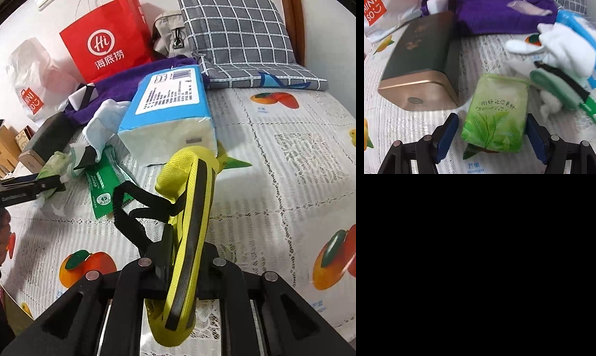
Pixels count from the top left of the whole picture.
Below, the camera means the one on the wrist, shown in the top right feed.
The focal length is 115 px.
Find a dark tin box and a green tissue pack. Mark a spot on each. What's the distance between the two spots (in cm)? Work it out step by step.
Dark tin box: at (418, 60), depth ≈ 8.1 cm
Green tissue pack: at (496, 114), depth ≈ 9.7 cm
Gap in the image plane ≈ 8.1 cm
Depth gap = 9.7 - 8.1 = 1.6 cm
Distance = sqrt(gap in the image plane^2 + depth gap^2) = sqrt(8.1^2 + 1.6^2) = 8.3 cm
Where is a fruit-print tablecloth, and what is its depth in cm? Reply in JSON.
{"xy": [399, 123], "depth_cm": 11.2}
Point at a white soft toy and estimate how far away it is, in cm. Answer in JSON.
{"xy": [564, 49], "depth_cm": 11.3}
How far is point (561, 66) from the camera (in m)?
0.129
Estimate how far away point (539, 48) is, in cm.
14.4
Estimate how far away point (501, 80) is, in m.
0.116
